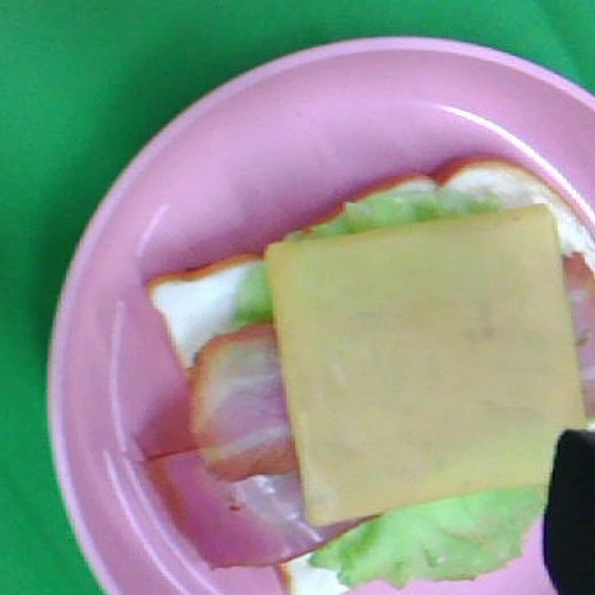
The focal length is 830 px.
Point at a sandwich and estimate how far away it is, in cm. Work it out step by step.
Location: (389, 367)
Opposite edges: (314, 222), (468, 579)
Apparent size = √((468 - 314)² + (579 - 222)²) = 389 px
Real size ≈ 11.8 cm
Depth = focal length × real size / apparent size = 830 × 11.8 / 389 = 25.2 cm
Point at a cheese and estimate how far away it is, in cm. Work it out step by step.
Location: (426, 338)
Opposite edges: (285, 386), (573, 342)
Apparent size = √((573 - 285)² + (386 - 342)²) = 291 px
Real size ≈ 8.8 cm
Depth = focal length × real size / apparent size = 830 × 8.8 / 291 = 25.1 cm
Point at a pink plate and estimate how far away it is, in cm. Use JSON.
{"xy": [324, 121], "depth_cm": 25.6}
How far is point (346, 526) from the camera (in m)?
0.243
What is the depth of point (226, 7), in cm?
26.3
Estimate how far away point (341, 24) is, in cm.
26.8
